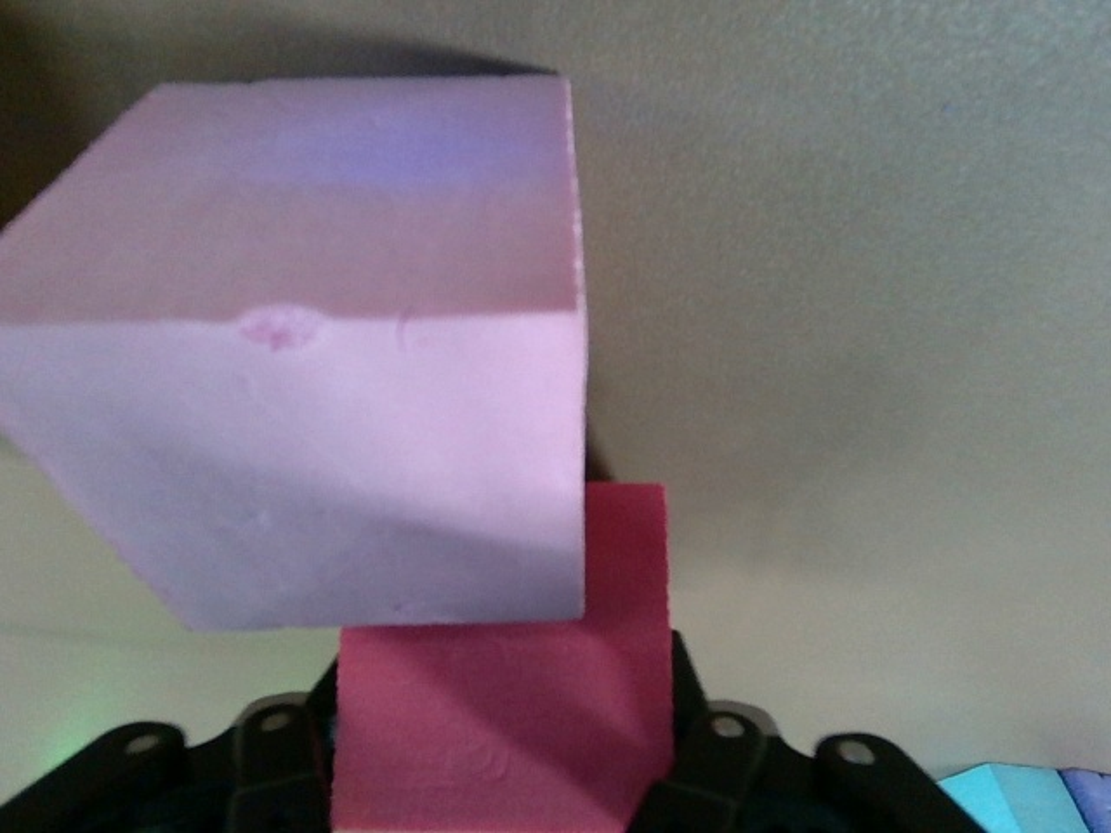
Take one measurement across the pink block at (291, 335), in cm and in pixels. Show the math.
Physical size ≈ 8.0 cm
Edge pixels: (285, 82), (299, 625)
Size in the image = √((299 − 285)² + (625 − 82)²) = 543 px
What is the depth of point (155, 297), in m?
0.063
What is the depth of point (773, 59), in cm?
10.3
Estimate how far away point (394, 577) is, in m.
0.092
